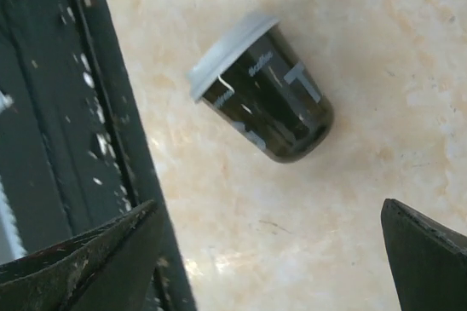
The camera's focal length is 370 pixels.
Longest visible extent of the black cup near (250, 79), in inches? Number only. 4.0
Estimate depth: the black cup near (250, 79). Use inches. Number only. 9.9
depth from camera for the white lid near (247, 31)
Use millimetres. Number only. 246
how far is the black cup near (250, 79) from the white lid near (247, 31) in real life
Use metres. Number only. 0.032
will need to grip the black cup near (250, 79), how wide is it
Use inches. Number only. 2.7
